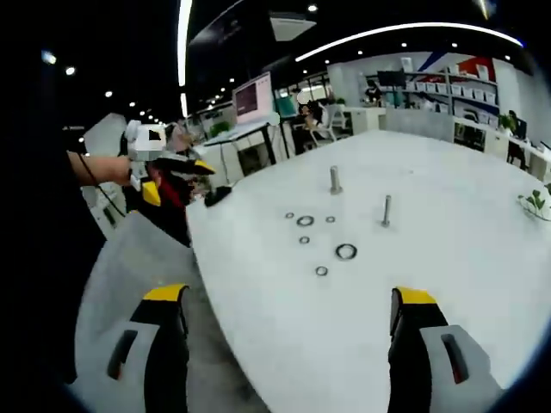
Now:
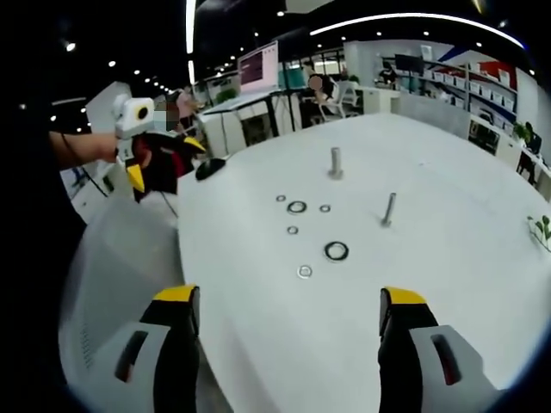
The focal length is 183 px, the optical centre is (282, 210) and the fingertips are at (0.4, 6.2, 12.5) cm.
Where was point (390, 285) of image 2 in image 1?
[401, 285]
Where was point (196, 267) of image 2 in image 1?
[216, 281]
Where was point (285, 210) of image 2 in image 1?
[294, 224]
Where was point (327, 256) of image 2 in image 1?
[338, 257]
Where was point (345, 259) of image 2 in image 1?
[355, 257]
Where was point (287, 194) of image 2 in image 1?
[294, 211]
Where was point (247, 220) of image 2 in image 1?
[260, 237]
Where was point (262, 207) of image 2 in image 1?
[271, 225]
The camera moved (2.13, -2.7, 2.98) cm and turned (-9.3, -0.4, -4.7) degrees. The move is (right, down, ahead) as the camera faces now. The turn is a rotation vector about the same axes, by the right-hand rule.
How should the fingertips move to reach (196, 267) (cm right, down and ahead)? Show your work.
In image 1: (216, 281)
Lens distortion: large, but it has little effect on this depth
Corrected for the turn = (216, 281) rotated by (9.3, 0.4, 4.7) degrees = (216, 243)
Disparity in y = 243 - 267 = -24 px
Pixels from centre = 243 - 210 = 33 px
Depth = (focal length × move down - pixels from centre × move ahead) / disparity = (183 × (-2.7) - 33 × 2.98) / (-24) = (-494.1 - 98.34) / (-24) = -592.44 / (-24) = 24.7 cm
Right of the camera ≈ -13.0 cm
Down from the camera ≈ 8.5 cm
Offset = (right, down, depth) - fingertips = (-13.0, 8.5, 24.7) - (0.4, 6.2, 12.5) = (-13.4, 2.3, 12.2) cm
Is that point where the fingertips would close? no
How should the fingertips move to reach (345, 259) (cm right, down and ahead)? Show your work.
In image 1: (355, 257)
Lens distortion: too large to triangulate
Depth by eye ≈ 22.5 cm
Right of the camera ≈ 8.4 cm
Down from the camera ≈ 6.4 cm
Offset = (right, down, depth) - fingertips = (8.4, 6.4, 22.5) - (0.4, 6.2, 12.5) = (8.0, 0.2, 10.0) cm
Is that point where the fingertips would close? no
